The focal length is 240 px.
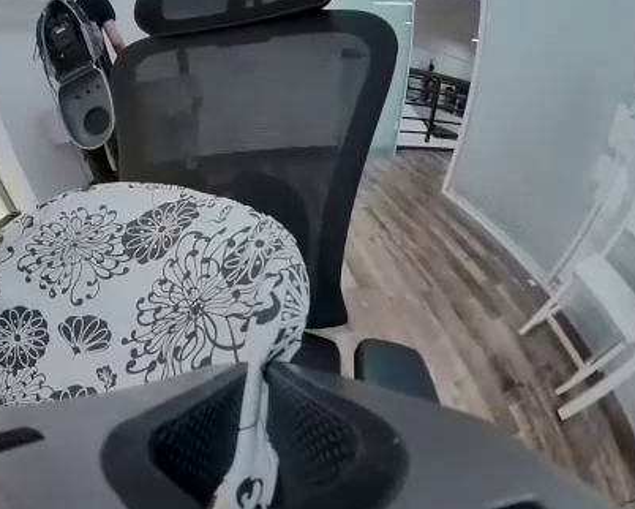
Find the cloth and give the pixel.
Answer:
(242, 475)

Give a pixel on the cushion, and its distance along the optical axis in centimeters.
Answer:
(128, 285), 15.6 centimeters

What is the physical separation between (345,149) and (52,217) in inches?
15.42

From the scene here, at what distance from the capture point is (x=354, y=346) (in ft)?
3.07

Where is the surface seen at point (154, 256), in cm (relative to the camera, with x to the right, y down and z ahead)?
(-13.7, 0.3, 17.0)

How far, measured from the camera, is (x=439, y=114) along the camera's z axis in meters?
2.92

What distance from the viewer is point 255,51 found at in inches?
11.71

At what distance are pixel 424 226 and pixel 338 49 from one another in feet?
4.87

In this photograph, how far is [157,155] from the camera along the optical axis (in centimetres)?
34.4

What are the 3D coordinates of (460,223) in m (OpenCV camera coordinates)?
(1.047, -0.214, 1.689)

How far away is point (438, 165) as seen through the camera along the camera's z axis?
2560mm

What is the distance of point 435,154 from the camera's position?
9.438ft

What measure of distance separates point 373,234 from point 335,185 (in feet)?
3.89

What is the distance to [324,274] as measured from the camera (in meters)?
0.40

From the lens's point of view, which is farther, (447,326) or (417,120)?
(417,120)

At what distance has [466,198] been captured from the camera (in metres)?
1.82

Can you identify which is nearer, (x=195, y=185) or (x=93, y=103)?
(x=195, y=185)

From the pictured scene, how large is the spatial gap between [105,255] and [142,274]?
0.05 m

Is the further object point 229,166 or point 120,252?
point 229,166
